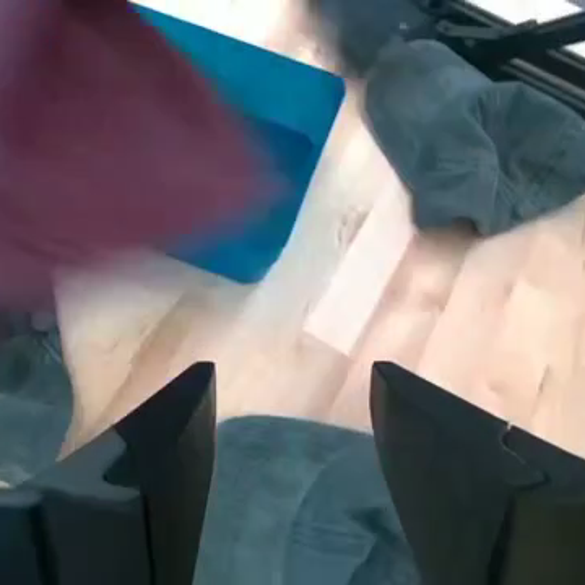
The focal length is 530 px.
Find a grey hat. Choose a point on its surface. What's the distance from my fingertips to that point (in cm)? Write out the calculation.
Where the fingertips would meet: at (297, 389), depth ≈ 11.0 cm
Grey hat: at (498, 155), depth ≈ 48.7 cm
Forward = object depth − fingertip depth = 48.7 − 11.0 = 37.7 cm
Right of the fingertips ≈ 22.2 cm
Down from the fingertips ≈ -15.2 cm
Straight-line distance = √(forward² + right² + down²) = √(37.7² + 22.2² + (-15.2)²) = 46.3 cm
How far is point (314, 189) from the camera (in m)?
0.493
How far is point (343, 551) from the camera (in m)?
0.304
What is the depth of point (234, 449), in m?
0.361
